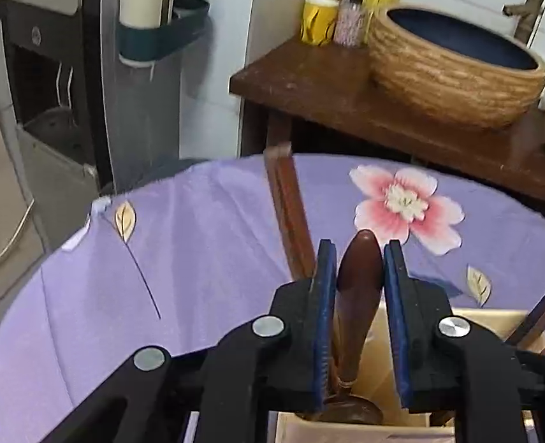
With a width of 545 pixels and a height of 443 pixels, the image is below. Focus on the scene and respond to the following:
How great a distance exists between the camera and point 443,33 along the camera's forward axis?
2.557ft

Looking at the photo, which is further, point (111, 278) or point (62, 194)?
point (62, 194)

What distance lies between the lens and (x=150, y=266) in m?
0.381

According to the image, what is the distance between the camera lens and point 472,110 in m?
0.590

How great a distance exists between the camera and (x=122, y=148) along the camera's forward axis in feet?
2.512

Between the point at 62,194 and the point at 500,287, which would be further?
the point at 62,194

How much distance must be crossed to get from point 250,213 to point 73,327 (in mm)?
230

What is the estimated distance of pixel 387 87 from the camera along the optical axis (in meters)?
0.679

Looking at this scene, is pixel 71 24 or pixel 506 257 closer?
pixel 506 257

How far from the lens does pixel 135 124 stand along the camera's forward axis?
0.772 m

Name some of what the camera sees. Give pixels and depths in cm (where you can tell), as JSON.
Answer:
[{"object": "wooden spoon", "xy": [359, 280], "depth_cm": 12.3}, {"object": "water dispenser", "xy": [59, 37]}]

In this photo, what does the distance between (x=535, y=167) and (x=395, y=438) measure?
62.2 centimetres

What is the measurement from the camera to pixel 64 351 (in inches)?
11.94

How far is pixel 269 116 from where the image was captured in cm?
75.6

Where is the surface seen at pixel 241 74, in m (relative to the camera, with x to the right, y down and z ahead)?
(-0.067, -0.277, 0.713)

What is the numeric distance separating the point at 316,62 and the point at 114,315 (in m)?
0.677

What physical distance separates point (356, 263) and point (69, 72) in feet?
2.323

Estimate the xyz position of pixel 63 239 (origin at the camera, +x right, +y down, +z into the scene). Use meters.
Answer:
(-0.586, 0.073, 0.983)
